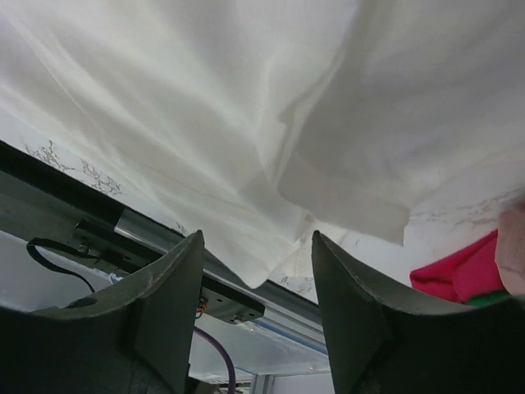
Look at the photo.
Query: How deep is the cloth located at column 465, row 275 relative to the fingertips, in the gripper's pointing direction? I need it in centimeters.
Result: 1.0 cm
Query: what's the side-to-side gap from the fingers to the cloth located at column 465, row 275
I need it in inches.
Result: 5.1 in to the right
